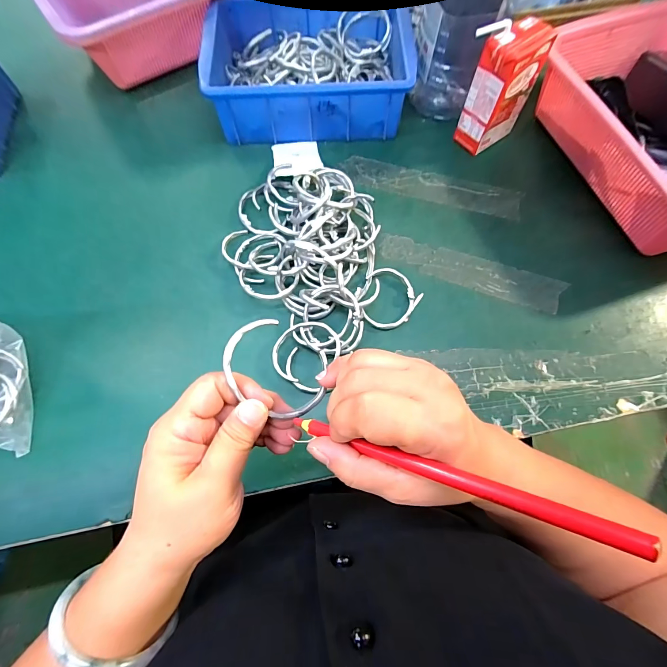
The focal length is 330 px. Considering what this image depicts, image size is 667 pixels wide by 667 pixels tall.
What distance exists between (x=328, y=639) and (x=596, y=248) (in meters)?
0.445

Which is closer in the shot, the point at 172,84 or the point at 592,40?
the point at 592,40

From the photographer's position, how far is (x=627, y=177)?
0.349 m

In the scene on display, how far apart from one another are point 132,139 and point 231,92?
17.0cm

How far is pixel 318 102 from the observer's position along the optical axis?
0.403 meters

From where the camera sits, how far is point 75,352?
34.6 centimetres

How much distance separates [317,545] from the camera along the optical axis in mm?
199

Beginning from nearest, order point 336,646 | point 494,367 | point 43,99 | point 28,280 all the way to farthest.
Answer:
point 336,646 → point 494,367 → point 28,280 → point 43,99

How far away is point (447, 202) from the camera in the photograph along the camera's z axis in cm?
41.0

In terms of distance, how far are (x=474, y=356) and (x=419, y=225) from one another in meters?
0.167

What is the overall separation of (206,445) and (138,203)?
14.20 inches

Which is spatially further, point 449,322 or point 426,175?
point 426,175

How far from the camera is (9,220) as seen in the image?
40.7 cm

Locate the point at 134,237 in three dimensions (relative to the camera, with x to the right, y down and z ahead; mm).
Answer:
(-234, -112, 400)

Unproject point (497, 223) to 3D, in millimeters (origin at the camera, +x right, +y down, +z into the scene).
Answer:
(194, -128, 402)

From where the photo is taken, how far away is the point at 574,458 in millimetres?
975

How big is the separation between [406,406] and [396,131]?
0.419 m

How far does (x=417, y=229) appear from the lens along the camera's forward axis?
0.397 m

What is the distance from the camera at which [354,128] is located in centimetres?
43.0

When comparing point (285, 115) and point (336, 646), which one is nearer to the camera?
point (336, 646)

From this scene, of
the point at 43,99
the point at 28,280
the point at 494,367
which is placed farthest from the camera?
the point at 43,99

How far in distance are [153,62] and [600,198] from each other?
585 millimetres

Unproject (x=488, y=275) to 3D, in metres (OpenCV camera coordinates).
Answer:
(0.171, -0.062, 0.372)
